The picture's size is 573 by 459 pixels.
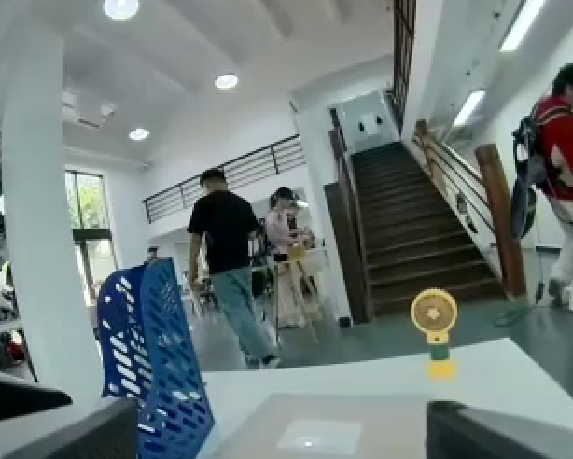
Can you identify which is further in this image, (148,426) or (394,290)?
(394,290)

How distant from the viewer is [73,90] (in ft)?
17.36

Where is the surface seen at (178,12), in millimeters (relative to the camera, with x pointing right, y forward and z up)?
(-2150, 4921, 4553)

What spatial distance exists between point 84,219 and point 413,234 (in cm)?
775.4

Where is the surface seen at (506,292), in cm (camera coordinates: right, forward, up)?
(187.5, 201.7, -48.1)

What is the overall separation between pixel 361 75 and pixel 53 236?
25.159ft

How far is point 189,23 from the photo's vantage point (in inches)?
210.04

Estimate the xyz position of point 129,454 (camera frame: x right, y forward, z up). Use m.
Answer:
(-0.049, 0.064, -0.069)

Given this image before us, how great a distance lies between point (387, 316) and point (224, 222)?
166.7 cm

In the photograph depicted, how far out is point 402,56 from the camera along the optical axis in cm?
409.8

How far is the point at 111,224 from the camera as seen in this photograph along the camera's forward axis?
7.07 metres

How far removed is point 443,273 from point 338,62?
6202 millimetres

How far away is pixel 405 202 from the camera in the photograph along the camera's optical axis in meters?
3.97

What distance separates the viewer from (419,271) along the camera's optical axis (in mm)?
2771

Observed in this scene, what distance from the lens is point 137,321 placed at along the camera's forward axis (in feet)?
1.39

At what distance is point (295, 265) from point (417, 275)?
1.26m

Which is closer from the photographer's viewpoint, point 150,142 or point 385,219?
point 385,219

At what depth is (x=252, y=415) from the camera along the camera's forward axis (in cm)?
33.6

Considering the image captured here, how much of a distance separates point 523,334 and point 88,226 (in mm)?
8649

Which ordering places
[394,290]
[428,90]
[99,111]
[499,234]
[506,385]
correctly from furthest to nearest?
[99,111]
[428,90]
[394,290]
[499,234]
[506,385]

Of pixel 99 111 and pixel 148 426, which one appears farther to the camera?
pixel 99 111

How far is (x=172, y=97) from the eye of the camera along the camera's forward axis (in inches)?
288.55

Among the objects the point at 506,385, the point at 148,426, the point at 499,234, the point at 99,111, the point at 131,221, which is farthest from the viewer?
the point at 131,221
